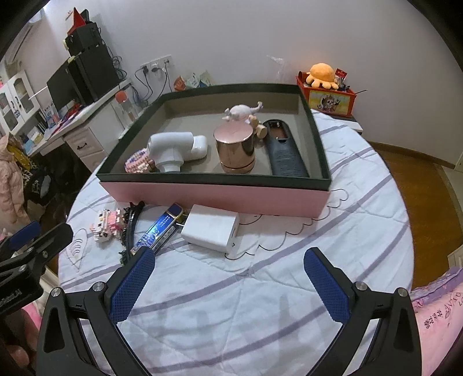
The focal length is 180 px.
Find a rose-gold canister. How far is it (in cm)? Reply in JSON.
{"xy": [233, 136], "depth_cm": 19.0}
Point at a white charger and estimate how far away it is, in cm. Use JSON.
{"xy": [208, 227], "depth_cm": 17.2}
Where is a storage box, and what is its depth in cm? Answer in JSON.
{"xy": [332, 102], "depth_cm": 76.3}
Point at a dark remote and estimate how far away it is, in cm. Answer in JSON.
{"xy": [286, 162], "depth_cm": 20.8}
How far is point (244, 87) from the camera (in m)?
0.288
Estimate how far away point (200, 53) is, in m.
0.824
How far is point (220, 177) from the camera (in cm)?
15.7
